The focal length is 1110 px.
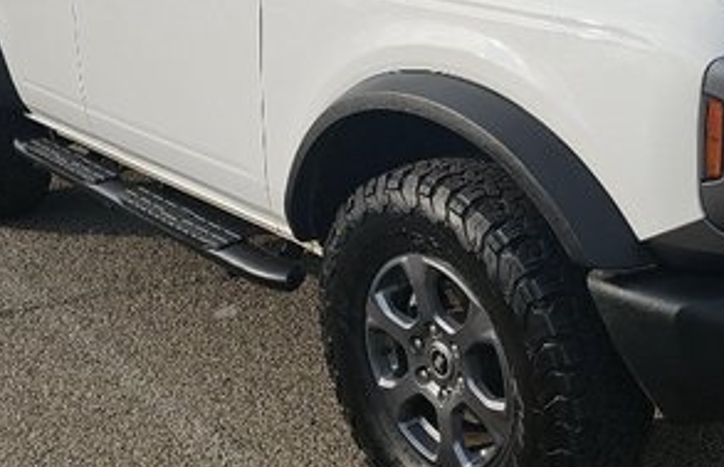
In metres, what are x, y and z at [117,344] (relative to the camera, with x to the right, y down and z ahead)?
(-0.78, 0.35, 3.76)

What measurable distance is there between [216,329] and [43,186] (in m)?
1.42

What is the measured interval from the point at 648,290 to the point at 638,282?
29 mm

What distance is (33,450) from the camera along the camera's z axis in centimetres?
317

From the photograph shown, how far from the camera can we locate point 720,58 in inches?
75.3

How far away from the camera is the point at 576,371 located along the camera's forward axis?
2.20 metres

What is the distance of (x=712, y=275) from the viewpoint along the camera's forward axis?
2.10 metres

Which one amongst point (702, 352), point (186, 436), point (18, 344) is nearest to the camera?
point (702, 352)

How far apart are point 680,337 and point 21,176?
3331 mm

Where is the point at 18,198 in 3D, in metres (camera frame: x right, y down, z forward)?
(-1.40, -0.15, 4.77)

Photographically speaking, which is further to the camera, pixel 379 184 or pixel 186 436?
pixel 186 436

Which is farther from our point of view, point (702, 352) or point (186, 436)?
point (186, 436)

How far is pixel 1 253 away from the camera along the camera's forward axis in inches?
181

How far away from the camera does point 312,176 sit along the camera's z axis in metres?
2.89

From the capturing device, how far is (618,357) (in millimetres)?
2227

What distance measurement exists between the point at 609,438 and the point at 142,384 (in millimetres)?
1687

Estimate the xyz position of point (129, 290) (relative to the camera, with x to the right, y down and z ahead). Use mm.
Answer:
(-827, 197, 4173)

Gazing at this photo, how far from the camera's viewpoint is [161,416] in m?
3.31

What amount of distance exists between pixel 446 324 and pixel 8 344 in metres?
1.83

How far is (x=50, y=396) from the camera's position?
3449 mm

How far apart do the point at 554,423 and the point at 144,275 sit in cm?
237

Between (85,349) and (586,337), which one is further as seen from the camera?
(85,349)

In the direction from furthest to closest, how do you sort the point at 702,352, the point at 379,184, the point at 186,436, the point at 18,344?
the point at 18,344 → the point at 186,436 → the point at 379,184 → the point at 702,352
